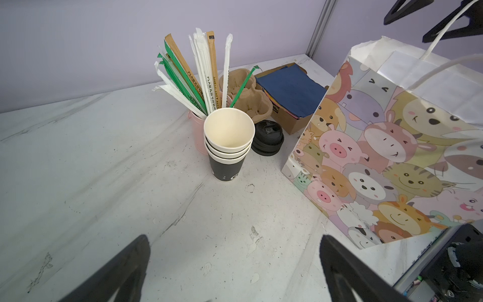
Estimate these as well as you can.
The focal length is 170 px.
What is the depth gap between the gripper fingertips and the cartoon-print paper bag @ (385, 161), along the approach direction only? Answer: 0.128 meters.
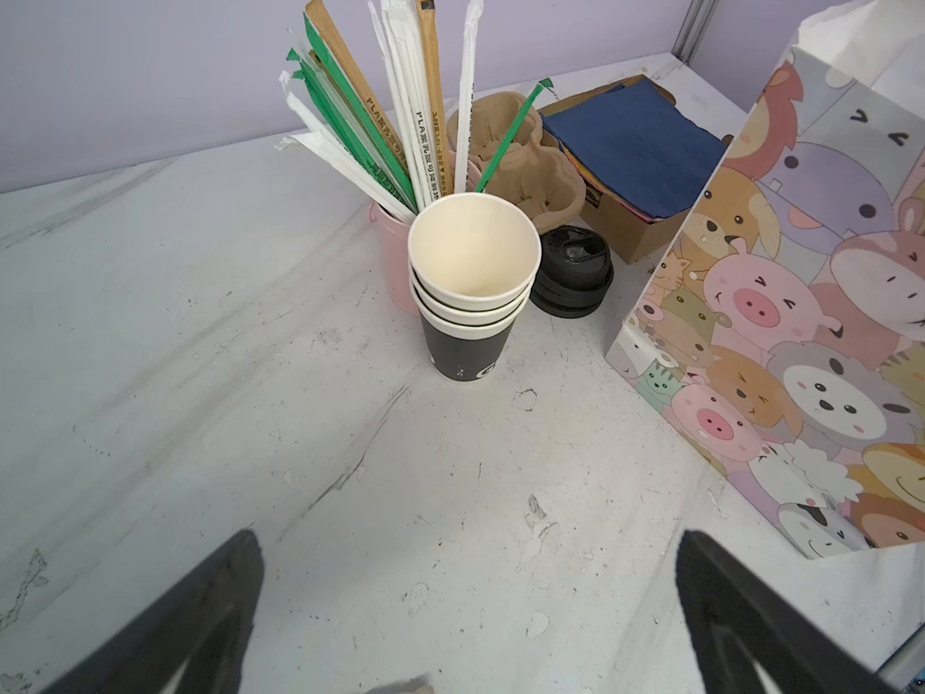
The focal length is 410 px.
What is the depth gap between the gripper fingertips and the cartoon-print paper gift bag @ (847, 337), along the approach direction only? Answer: 0.127 meters.
